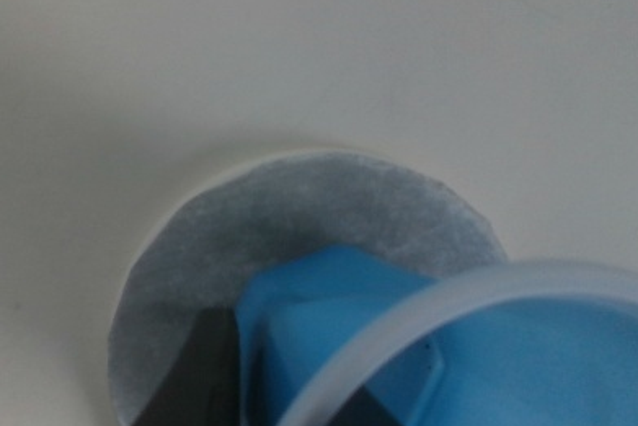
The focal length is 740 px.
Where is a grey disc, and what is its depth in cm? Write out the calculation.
Position in the image: (268, 255)
Edges: (109, 332), (444, 185)
Size in the image = √((444 − 109)² + (332 − 185)²) = 366 px
Actual size ≈ 7.3 cm
Depth = focal length × actual size ÷ size in the image = 740 × 7.3 ÷ 366 = 14.8 cm
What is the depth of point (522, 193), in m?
0.157
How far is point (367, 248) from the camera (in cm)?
14.8
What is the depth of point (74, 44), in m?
0.141
